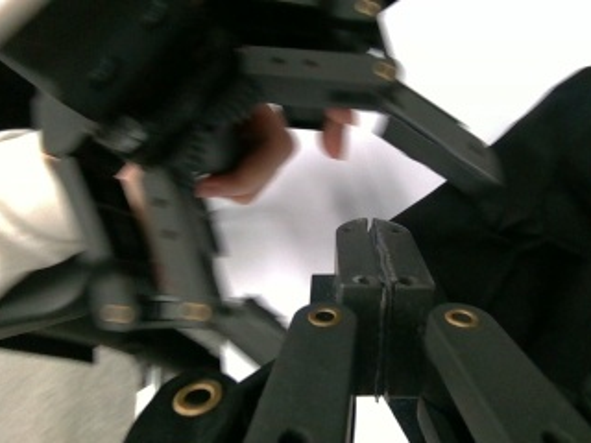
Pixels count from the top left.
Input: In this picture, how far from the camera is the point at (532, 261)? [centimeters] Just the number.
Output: 15.2
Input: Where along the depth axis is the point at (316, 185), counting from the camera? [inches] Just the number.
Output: 11.0
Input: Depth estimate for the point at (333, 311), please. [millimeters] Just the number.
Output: 70
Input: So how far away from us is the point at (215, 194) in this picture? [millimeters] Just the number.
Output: 204
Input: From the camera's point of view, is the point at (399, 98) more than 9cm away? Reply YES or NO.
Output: YES.
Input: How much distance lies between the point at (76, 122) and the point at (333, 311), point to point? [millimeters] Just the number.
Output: 110
